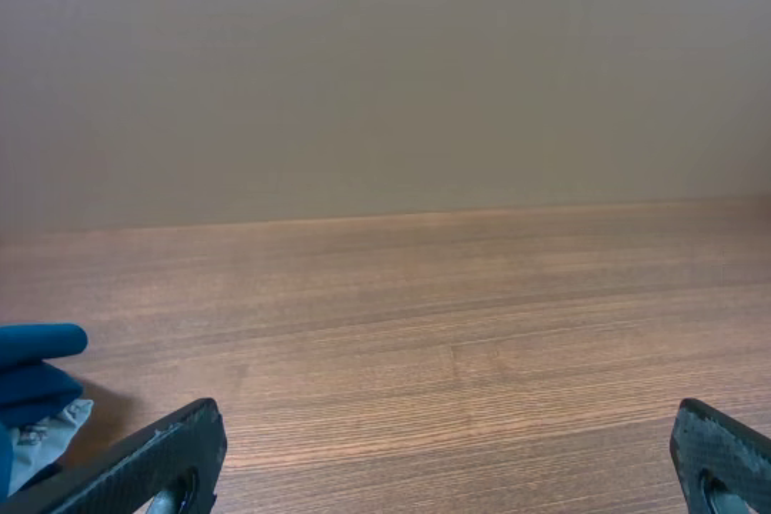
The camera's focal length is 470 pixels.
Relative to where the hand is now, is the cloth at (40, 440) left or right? Left, as far as I can tell.
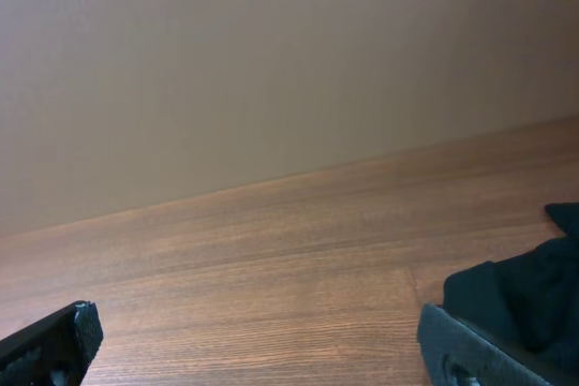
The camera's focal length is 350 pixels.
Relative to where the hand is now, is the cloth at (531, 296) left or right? Right, as far as I can tell.
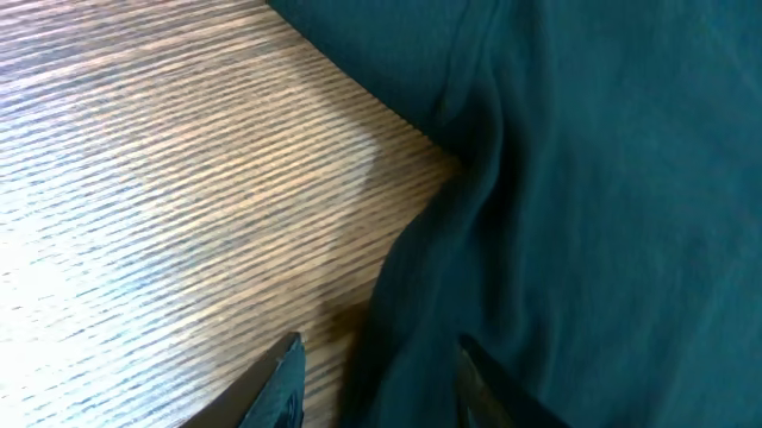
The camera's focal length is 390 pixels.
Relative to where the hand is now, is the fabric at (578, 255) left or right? Right, as far as I can tell.
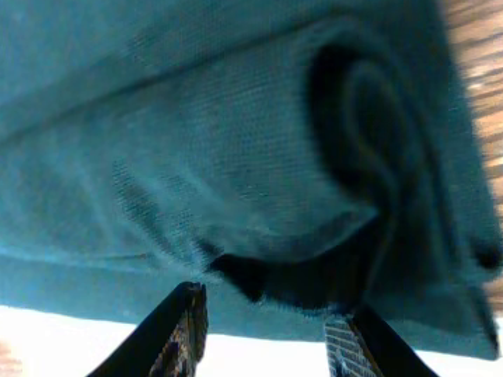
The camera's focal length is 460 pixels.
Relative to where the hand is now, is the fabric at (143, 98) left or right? Left, as far as I can tell.
